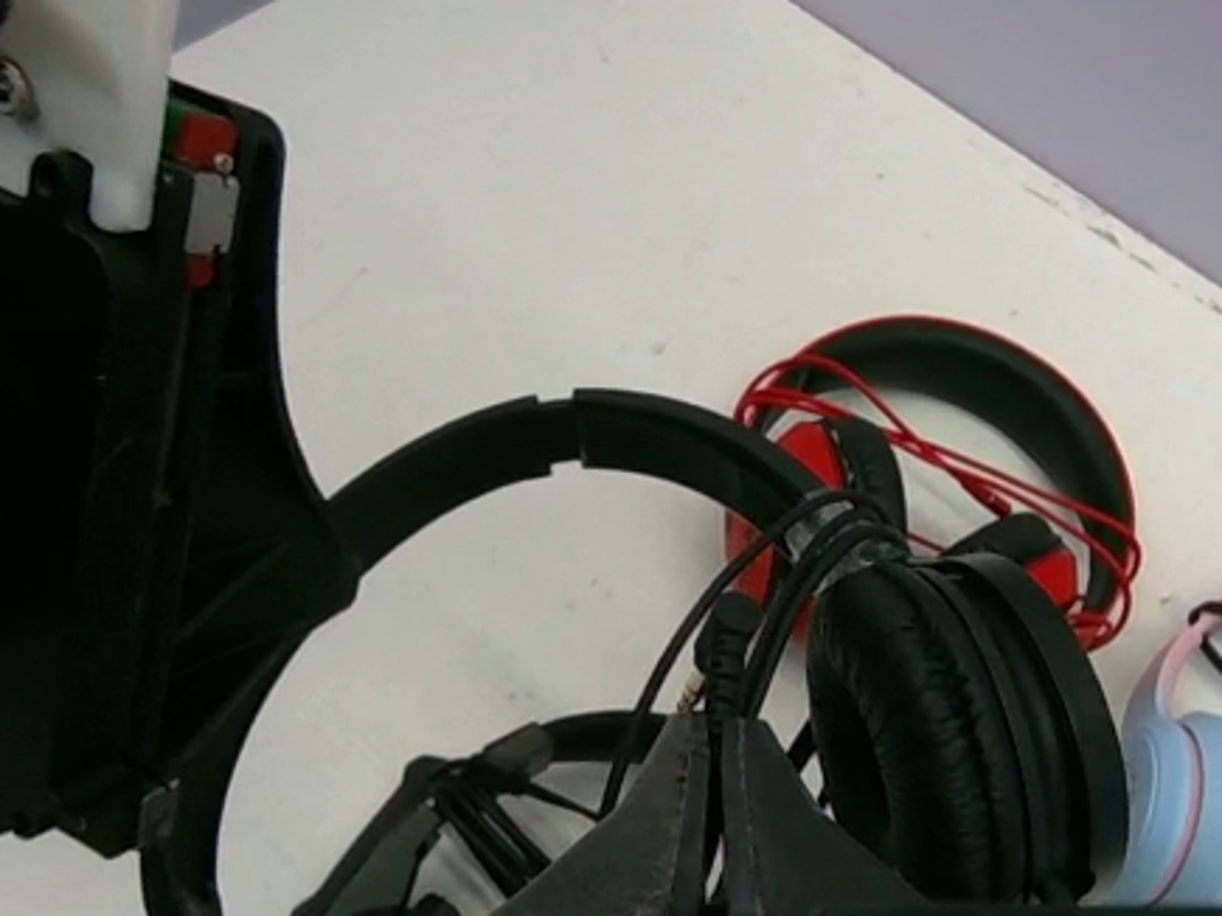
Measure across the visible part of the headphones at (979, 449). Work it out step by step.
Actual span: about 15.6 cm
Opposite edges: (809, 346), (1135, 544)
Apparent span = sqrt((1135 - 809)^2 + (544 - 346)^2) = 381 px
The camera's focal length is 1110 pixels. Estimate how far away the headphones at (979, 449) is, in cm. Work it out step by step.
Depth = focal length * actual span / apparent span = 1110 * 15.6 / 381 = 45.4 cm
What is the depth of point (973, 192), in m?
0.584
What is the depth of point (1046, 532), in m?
0.401
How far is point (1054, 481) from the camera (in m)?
0.493
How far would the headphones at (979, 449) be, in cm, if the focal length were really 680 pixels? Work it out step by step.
Depth = focal length * actual span / apparent span = 680 * 15.6 / 381 = 27.8 cm
